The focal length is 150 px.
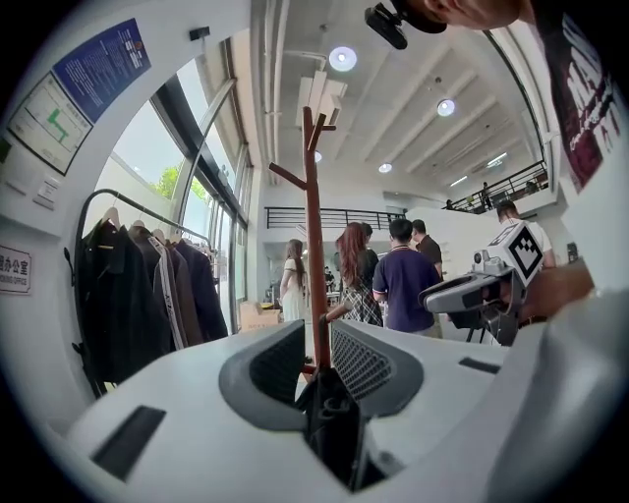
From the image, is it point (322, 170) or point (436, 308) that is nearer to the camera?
point (436, 308)

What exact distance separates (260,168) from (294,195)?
1505 millimetres

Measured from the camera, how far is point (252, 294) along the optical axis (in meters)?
3.418

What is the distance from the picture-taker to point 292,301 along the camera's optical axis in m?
1.682

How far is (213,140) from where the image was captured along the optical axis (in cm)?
169.8

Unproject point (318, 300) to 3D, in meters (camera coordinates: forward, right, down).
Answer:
(0.270, 0.005, 0.095)

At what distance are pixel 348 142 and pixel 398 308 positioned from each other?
5.602 meters

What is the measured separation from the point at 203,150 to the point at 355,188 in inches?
203.27

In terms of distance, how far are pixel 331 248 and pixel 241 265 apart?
2.990m

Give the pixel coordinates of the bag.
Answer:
[331, 423]

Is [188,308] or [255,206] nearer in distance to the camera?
[188,308]

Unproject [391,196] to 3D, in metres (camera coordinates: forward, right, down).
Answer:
(5.751, 3.230, -2.249)

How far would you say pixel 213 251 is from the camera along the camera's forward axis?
1063 millimetres

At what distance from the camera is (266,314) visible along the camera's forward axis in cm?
256.5

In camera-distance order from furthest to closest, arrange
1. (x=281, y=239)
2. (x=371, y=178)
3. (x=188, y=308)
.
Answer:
(x=371, y=178) → (x=281, y=239) → (x=188, y=308)

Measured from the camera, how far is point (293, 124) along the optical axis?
338.3 centimetres

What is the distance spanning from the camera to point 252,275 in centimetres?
351.4

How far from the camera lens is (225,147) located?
2230mm
